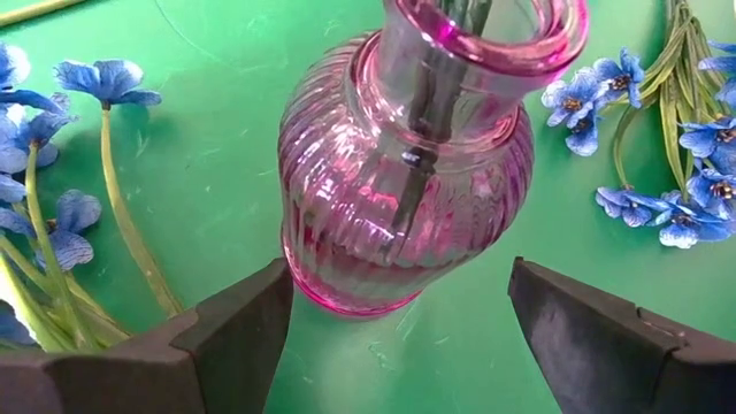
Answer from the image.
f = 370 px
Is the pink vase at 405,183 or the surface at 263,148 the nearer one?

pink vase at 405,183

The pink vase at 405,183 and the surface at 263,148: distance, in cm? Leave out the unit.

11.9

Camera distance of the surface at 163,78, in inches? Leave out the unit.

7.1

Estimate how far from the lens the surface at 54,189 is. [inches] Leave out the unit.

6.0

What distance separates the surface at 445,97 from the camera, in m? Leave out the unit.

0.061

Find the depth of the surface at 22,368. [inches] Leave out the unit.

1.3

